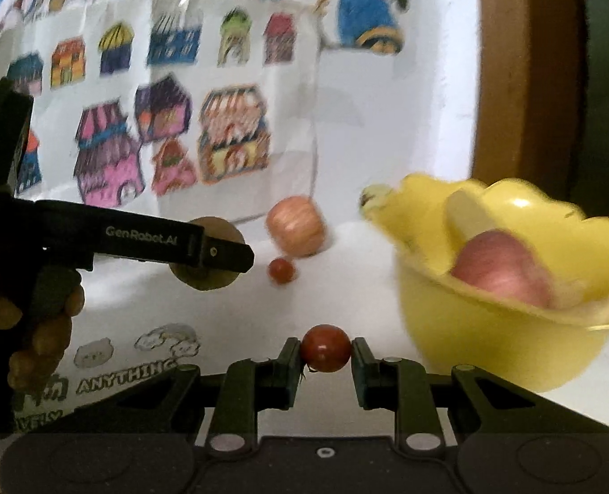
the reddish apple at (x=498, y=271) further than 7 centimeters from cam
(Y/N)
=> Y
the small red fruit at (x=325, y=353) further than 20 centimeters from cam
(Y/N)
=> N
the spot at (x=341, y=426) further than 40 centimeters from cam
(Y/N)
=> N
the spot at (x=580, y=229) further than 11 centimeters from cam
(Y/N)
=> Y
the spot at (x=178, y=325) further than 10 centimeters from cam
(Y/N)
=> Y
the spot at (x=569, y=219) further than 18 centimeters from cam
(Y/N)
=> Y
